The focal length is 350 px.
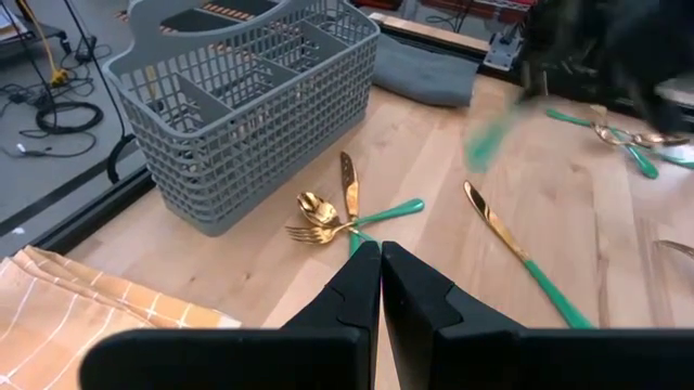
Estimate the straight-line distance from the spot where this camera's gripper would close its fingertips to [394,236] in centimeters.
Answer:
28.4

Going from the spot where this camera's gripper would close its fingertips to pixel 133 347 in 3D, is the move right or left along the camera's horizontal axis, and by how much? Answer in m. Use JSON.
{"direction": "left", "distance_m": 0.032}

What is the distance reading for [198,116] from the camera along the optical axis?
1.142 feet

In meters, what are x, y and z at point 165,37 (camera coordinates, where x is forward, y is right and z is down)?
(0.341, -0.181, -0.158)

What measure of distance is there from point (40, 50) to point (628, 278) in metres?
3.10

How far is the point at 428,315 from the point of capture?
6.5cm

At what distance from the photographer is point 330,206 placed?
15.33 inches

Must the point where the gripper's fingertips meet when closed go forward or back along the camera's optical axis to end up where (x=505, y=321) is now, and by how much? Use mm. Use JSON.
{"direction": "back", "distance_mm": 48}

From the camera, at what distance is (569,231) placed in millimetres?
416

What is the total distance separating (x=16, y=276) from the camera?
0.27m

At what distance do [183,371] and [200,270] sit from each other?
33.5cm

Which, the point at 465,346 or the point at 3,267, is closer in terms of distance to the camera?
the point at 465,346

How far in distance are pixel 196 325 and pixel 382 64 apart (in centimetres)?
51.2

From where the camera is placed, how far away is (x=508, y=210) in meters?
0.43

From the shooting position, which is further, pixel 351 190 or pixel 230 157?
pixel 351 190

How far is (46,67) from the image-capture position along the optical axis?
6.962 ft

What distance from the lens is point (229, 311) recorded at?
1.034ft

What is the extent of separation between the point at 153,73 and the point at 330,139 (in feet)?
0.72

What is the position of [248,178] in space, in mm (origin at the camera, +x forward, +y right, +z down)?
(366, -105, -21)

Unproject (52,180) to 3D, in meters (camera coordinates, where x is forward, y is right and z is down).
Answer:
(1.558, -1.336, -0.082)

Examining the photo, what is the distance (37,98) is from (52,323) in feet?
7.72

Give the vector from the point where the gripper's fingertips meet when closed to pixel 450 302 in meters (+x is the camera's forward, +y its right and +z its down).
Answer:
(-0.043, 0.009, 0.001)

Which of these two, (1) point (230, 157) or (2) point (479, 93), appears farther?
(2) point (479, 93)

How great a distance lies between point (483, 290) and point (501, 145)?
0.26 metres

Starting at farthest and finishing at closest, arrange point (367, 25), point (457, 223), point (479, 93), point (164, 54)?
point (479, 93), point (367, 25), point (457, 223), point (164, 54)

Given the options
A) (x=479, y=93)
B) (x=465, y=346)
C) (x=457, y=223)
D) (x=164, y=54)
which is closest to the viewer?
(x=465, y=346)

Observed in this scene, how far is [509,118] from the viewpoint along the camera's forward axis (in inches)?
22.83
